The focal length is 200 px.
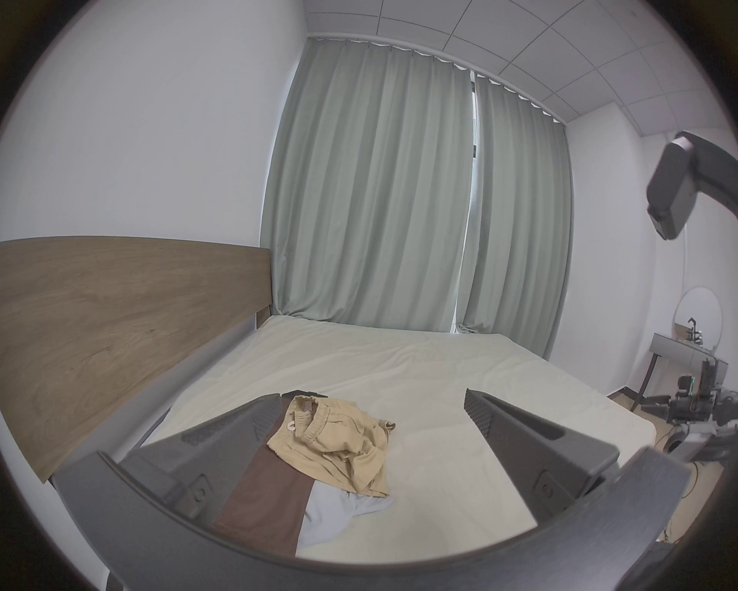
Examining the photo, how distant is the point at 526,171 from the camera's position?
4.377ft

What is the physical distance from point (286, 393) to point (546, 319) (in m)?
2.310

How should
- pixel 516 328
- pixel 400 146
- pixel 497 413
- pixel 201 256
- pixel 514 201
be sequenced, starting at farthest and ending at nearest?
1. pixel 516 328
2. pixel 514 201
3. pixel 400 146
4. pixel 201 256
5. pixel 497 413

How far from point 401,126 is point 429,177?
1.462 ft

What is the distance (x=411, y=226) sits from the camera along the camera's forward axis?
4.491ft

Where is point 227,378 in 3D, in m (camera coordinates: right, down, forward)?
(-0.516, 0.300, 0.604)

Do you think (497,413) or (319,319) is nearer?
(497,413)

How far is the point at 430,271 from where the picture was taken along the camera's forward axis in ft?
4.754

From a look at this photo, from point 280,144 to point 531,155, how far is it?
2.199m

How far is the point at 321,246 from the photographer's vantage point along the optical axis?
1350mm

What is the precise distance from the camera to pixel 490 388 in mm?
768

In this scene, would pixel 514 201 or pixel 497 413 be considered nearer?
pixel 497 413

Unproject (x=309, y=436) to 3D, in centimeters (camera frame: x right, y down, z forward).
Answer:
(-12.2, 29.1, 35.1)

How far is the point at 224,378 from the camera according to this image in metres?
0.598

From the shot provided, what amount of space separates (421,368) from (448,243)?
98.5cm

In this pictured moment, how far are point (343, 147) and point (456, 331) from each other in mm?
1676

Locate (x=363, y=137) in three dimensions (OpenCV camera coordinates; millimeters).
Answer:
(-41, -1154, 1214)

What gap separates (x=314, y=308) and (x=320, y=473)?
1.190 metres

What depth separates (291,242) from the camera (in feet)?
4.334

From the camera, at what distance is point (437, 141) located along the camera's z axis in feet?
4.203

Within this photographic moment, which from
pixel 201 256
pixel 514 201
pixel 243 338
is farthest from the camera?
pixel 514 201

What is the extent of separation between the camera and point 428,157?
50.58 inches

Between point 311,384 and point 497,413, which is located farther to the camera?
point 311,384
